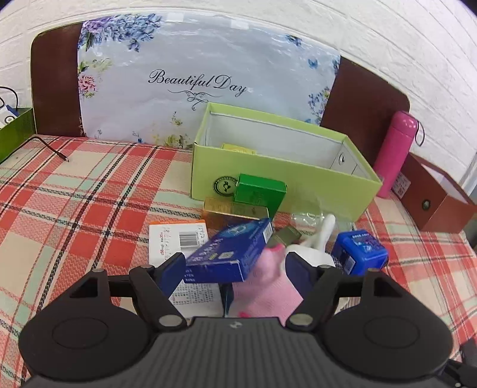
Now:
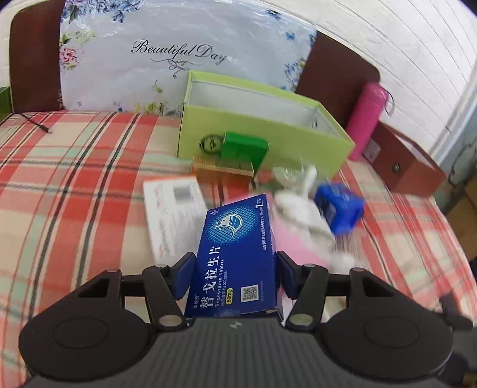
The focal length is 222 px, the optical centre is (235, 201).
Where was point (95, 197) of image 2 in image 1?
[103, 234]
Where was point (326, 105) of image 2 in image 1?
[353, 138]
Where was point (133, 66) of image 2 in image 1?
[150, 96]
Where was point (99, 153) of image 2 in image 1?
[111, 188]
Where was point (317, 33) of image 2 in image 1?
[340, 58]
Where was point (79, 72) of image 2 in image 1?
[97, 100]
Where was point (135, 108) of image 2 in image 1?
[154, 139]
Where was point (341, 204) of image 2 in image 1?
[361, 257]
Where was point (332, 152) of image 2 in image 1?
[357, 193]
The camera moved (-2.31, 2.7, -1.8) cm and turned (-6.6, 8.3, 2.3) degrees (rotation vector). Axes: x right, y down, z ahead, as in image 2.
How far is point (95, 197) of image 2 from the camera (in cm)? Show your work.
Match in image 1: (103, 234)
Lens distortion: too large to triangulate
Estimated depth ≈ 22.7 cm
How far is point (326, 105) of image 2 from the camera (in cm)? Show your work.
Match in image 1: (353, 138)
Lens distortion: too large to triangulate
Estimated depth ≈ 43.9 cm
